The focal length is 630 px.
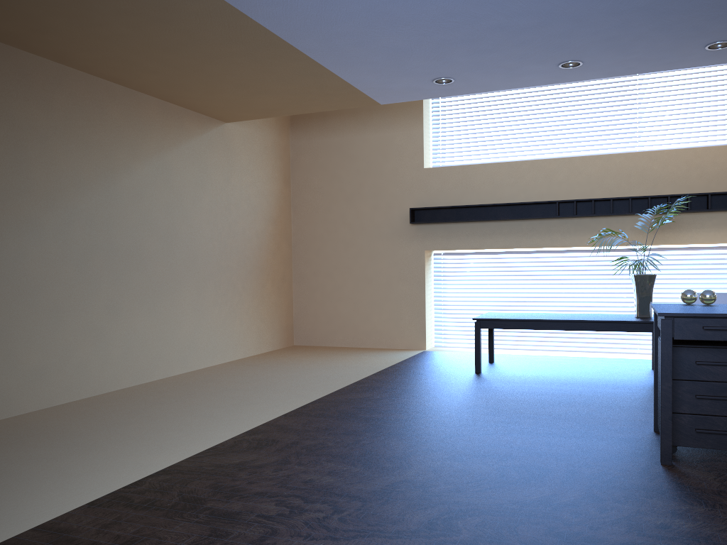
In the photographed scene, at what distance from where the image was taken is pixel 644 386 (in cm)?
600

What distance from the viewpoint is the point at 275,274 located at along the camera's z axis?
908cm

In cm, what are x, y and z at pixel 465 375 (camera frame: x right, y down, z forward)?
(109, 93, 672)

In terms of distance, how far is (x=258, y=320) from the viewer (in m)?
8.66

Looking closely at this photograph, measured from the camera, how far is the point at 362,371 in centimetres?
710

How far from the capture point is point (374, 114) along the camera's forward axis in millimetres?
8980

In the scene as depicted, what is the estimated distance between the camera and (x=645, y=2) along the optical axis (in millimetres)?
4466

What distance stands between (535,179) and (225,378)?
4.64 m

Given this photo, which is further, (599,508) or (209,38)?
(209,38)

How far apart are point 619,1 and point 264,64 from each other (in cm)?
299

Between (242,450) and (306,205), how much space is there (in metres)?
5.82

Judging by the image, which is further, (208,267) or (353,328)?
(353,328)

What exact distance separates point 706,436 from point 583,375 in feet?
9.56

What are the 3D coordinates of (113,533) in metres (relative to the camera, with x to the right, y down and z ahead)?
(-1.12, 1.10, 2.83)

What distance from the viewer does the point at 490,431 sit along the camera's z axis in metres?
4.45

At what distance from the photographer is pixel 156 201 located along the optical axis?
22.2 feet

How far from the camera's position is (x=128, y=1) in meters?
4.32

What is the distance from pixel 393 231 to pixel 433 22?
434 cm

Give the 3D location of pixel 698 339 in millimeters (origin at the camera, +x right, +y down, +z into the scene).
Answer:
(1895, 285, 3555)

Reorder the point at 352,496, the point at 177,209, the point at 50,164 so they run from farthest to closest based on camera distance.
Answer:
the point at 177,209 → the point at 50,164 → the point at 352,496

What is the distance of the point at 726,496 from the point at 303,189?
731cm

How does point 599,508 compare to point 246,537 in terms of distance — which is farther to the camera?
point 599,508

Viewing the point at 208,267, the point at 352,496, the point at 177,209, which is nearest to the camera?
the point at 352,496
